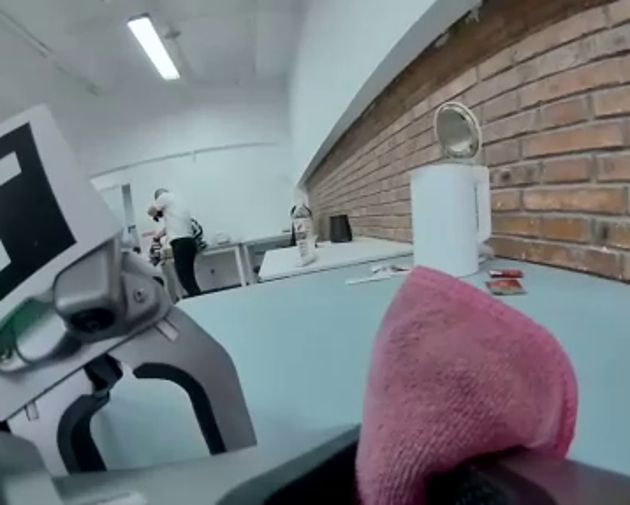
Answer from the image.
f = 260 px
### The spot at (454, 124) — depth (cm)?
48.7

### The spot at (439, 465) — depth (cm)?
5.4

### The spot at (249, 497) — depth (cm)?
4.6

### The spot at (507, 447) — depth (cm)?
5.0

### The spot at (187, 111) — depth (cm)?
362.6

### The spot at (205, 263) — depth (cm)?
381.2

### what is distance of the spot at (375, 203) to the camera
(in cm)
138.9

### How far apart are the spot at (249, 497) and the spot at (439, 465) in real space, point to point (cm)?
5.1

